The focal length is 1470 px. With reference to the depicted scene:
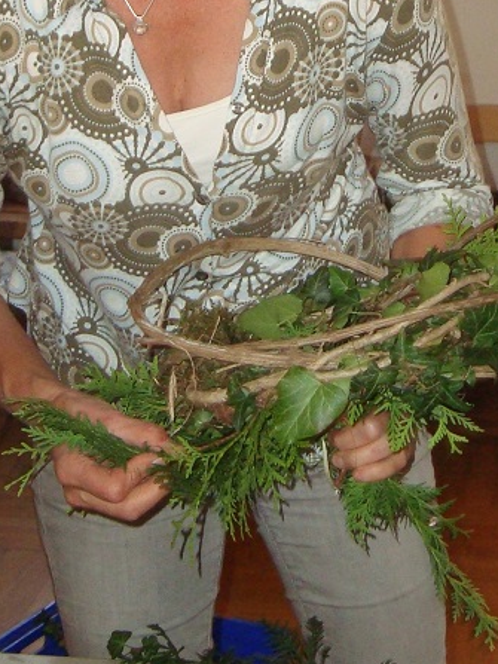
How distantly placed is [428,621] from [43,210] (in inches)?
23.0

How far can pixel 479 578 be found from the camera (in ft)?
11.0

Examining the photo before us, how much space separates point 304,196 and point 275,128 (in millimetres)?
99

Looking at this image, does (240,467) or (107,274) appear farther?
(107,274)

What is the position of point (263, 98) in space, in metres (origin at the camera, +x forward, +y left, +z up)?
(1.42, -0.01, 0.23)

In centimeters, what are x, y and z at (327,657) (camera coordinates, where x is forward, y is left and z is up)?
(145, -8, -31)

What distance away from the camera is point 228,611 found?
3.15 meters

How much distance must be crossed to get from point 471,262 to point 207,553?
53 centimetres

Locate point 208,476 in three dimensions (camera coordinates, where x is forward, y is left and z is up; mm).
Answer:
(1129, 30, -108)

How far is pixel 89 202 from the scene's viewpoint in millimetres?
1446

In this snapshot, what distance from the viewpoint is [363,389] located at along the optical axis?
3.66 ft

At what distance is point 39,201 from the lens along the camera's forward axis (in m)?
1.50

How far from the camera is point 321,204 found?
1533mm

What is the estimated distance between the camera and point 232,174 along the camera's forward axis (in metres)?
1.43

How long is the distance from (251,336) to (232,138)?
0.27 meters

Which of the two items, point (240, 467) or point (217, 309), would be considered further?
point (217, 309)

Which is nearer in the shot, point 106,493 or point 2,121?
point 106,493

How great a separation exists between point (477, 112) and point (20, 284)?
11.6 feet

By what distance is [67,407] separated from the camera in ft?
4.09

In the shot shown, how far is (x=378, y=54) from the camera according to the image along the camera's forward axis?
147 cm

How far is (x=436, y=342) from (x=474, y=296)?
5 centimetres
